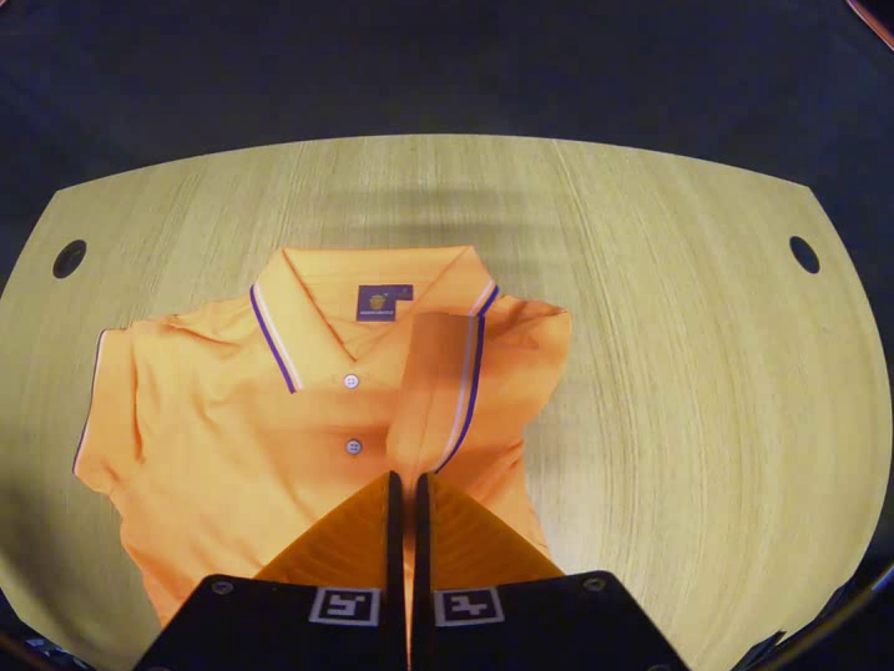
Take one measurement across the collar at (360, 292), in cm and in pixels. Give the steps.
Actual size ≈ 17.3 cm
Edges: (260, 330), (474, 251)
Size in pixels = sqrt((474 - 260)^2 + (330 - 251)^2) = 228 px
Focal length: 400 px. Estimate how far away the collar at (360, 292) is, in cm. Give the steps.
Distance = focal length * actual size / size in pixels = 400 * 17.3 / 228 = 30.4 cm
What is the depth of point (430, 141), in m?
0.38
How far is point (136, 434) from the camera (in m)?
0.24
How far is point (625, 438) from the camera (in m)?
0.24
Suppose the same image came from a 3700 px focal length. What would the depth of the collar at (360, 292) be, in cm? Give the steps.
Distance = focal length * actual size / size in pixels = 3700 * 17.3 / 228 = 280.7 cm
